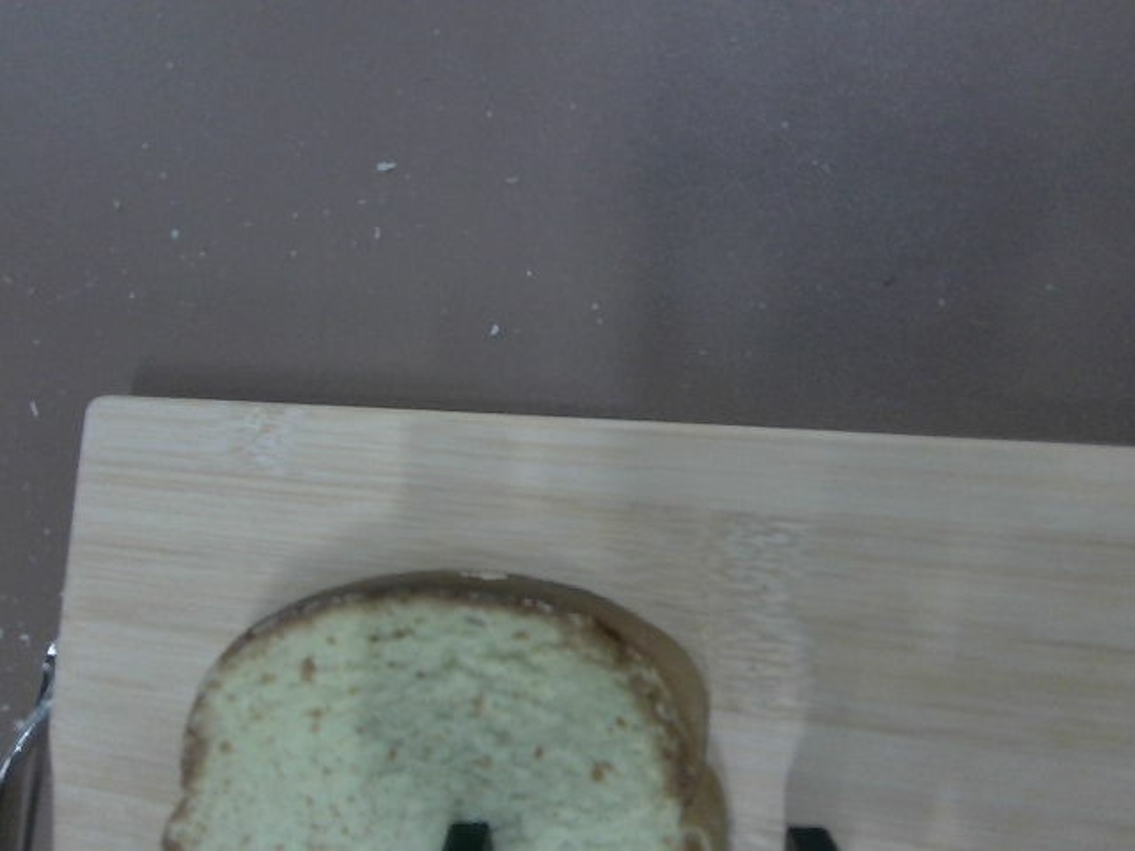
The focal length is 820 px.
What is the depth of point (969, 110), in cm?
17.3
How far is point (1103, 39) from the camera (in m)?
0.17
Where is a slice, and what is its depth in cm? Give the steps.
Pixel: (396, 708)
Edge pixels: (192, 712), (706, 712)
Span in pixels = 706 - 192 = 514 px
Physical span ~ 10.2 cm
Distance from the camera = focal length * physical span / span in pixels = 820 * 10.2 / 514 = 16.3 cm
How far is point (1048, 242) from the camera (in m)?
0.17
